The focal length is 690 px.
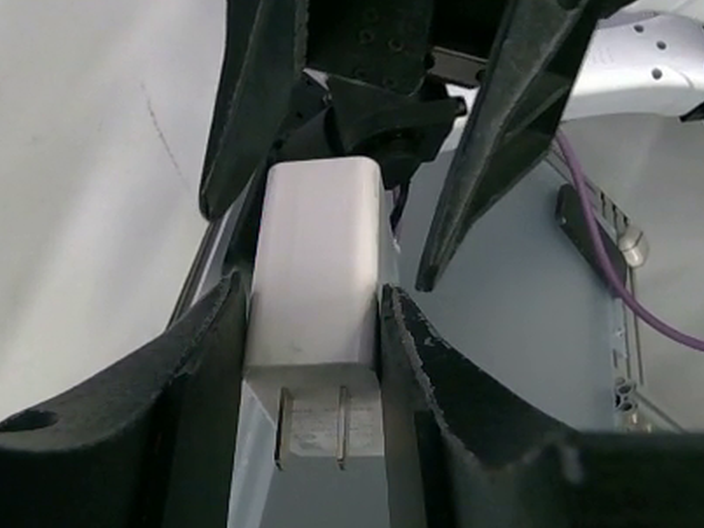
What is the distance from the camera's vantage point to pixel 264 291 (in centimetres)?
14.7

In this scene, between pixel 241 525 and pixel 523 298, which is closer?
pixel 241 525

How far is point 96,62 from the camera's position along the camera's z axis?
1.452 ft

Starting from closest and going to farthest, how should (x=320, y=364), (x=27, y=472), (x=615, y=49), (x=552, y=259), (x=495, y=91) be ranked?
1. (x=27, y=472)
2. (x=320, y=364)
3. (x=495, y=91)
4. (x=615, y=49)
5. (x=552, y=259)

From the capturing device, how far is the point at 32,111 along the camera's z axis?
39.9 cm

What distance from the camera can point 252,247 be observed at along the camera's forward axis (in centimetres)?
46.9

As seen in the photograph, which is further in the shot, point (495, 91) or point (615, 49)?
point (615, 49)

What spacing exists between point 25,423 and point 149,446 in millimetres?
14

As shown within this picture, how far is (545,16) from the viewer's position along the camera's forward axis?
155 millimetres

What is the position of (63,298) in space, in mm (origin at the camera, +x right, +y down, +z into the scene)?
(-159, 19, 377)

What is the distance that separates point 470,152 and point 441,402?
9.2 cm

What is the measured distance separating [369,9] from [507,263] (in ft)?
1.796

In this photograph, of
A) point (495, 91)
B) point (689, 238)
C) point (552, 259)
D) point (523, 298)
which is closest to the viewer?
point (495, 91)

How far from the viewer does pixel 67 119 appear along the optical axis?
0.414m

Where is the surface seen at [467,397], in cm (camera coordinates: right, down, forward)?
(1.4, 1.7, 8.7)

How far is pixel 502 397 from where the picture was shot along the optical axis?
3.45 inches

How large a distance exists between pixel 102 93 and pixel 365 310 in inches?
14.19

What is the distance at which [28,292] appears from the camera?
0.365m

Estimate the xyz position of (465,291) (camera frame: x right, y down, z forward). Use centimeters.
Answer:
(10.7, 2.5, 64.8)

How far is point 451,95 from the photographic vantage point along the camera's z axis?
42.4 cm

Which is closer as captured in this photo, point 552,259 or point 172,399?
point 172,399

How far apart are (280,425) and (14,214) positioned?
0.292m

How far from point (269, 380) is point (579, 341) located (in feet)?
2.243
